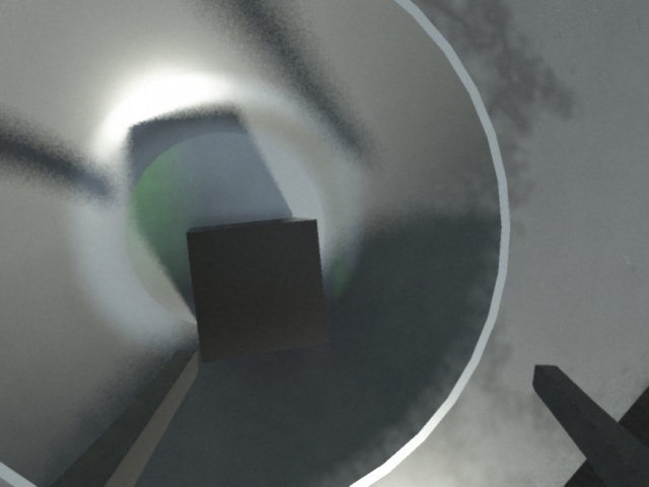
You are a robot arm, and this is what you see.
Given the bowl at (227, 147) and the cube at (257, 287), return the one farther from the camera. bowl
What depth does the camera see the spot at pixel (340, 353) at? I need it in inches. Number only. 7.0
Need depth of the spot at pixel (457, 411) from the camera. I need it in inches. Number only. 8.2
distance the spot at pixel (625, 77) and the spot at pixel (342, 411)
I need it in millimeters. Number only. 191
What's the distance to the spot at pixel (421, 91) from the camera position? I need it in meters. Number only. 0.156
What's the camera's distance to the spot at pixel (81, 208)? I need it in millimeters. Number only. 162
